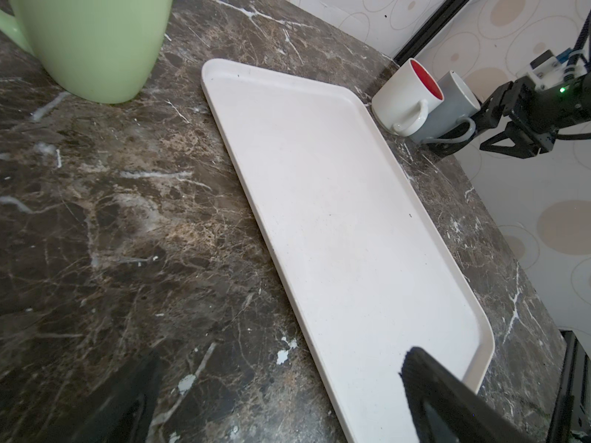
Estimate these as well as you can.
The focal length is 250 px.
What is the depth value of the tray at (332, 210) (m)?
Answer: 0.264 m
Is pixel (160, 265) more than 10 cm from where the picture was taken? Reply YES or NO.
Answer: YES
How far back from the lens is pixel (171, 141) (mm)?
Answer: 191 mm
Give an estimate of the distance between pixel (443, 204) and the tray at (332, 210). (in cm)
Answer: 28.5 cm
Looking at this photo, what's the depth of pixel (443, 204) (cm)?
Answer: 44.9 cm
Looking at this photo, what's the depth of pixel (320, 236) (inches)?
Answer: 9.4 in
